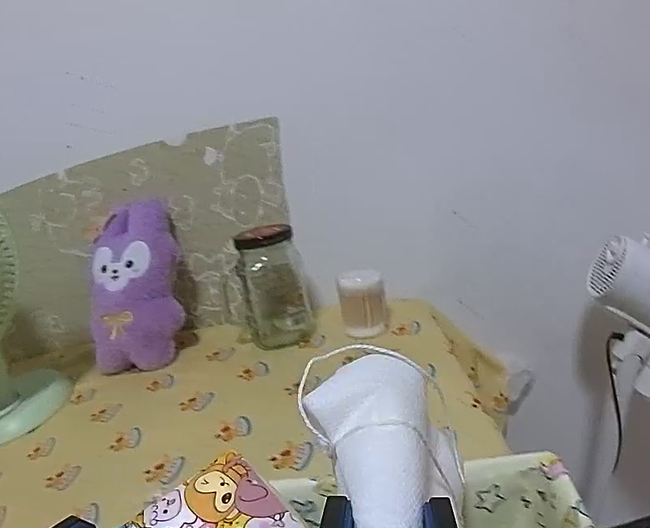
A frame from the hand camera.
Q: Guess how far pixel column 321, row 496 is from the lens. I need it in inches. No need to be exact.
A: About 8 inches.
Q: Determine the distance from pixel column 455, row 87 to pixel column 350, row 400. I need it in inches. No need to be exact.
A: Just about 24 inches.
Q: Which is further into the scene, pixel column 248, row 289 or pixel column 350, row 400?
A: Pixel column 248, row 289 is further.
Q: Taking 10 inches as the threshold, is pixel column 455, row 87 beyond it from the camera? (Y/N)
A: Y
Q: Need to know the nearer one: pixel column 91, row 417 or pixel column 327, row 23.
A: Pixel column 91, row 417, it seems.
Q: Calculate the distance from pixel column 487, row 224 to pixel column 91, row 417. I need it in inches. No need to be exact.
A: Roughly 23 inches in a straight line.
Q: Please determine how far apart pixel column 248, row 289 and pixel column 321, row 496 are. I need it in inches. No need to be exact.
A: Around 16 inches, point to point.
